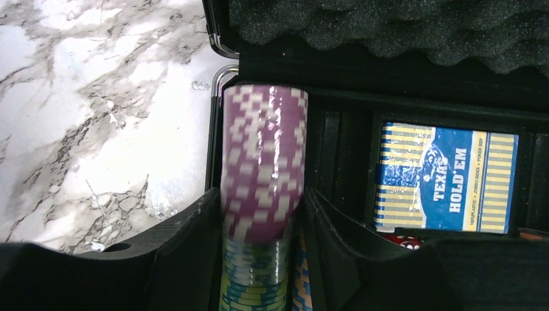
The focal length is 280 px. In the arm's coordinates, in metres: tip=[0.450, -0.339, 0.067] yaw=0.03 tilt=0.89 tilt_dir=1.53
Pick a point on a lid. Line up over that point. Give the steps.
Lid: at (456, 51)
Where the gripper would land: (263, 194)
Error right in the image ≈ 0.103 m
Error up in the image ≈ 0.076 m
Image right, in the arm's axes = (cos(yaw), sin(yaw)) = (cos(0.03), sin(0.03)) = (1.000, 0.030)
Image up, in the arm's axes = (-sin(yaw), cos(yaw)) = (-0.030, 1.000)
Move = error right × image right + error up × image up = 0.103 × (1.000, 0.030) + 0.076 × (-0.030, 1.000) = (0.101, 0.079) m
Target = tip + move = (0.450, -0.339) + (0.101, 0.079) = (0.551, -0.260) m
Length of the move = √(0.101² + 0.079²) = 0.128 m
Lined up already (within 0.02 m)? 0.128 ≥ 0.02, so no
